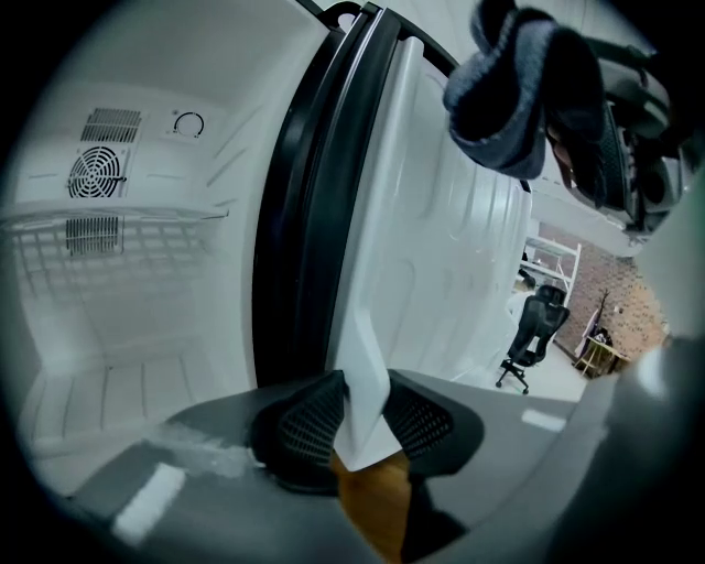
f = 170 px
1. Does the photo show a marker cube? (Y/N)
N
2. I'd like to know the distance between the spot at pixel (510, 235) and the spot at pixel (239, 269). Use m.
0.351 m
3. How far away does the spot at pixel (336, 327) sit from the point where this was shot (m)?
0.109 m
